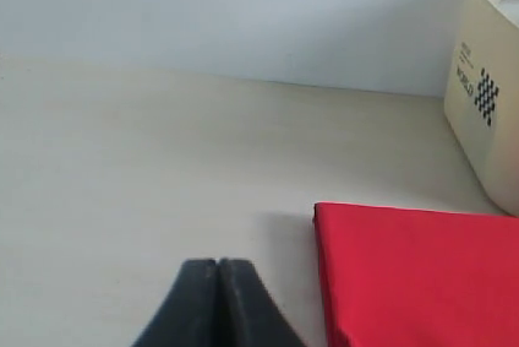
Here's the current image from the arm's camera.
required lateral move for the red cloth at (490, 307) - right
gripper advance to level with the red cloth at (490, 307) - 21 centimetres
